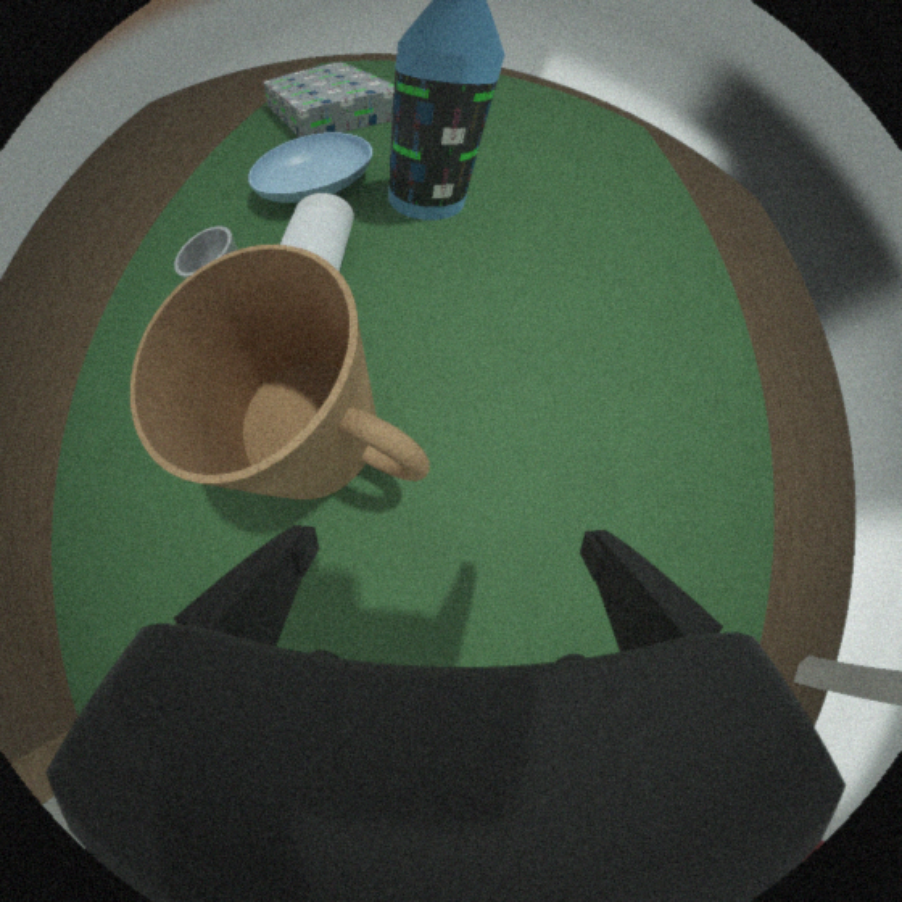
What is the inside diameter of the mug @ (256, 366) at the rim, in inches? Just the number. 3.4
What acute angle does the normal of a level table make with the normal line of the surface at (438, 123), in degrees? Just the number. 90
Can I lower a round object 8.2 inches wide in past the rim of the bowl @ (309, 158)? Nope.
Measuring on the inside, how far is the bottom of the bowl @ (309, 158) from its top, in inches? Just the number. 0.9
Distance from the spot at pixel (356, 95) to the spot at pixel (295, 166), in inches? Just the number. 4.9
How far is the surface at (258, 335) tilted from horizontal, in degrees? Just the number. 90
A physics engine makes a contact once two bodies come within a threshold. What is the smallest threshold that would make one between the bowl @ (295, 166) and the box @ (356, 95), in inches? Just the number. 1.6
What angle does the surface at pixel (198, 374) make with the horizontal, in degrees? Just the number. 90
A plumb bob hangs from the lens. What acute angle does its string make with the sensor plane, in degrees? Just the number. 76
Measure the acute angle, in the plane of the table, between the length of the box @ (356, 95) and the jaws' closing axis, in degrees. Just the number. 56
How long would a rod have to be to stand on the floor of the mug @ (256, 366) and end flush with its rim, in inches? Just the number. 4.1
